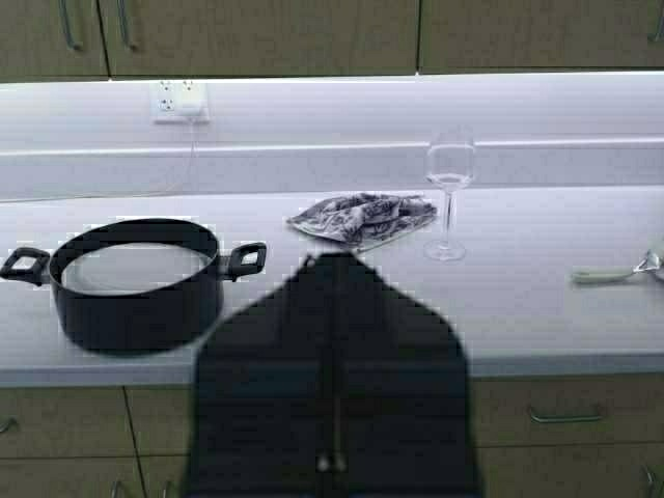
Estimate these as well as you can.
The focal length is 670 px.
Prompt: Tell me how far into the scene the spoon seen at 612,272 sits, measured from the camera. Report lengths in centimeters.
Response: 99.8 cm

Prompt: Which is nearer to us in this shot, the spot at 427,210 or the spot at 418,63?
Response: the spot at 418,63

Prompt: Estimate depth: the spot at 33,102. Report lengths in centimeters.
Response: 116.3 cm

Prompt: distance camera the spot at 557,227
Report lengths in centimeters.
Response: 114.2 cm

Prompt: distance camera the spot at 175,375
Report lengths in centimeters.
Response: 80.9 cm

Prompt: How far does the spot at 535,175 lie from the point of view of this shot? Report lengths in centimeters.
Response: 128.8 cm

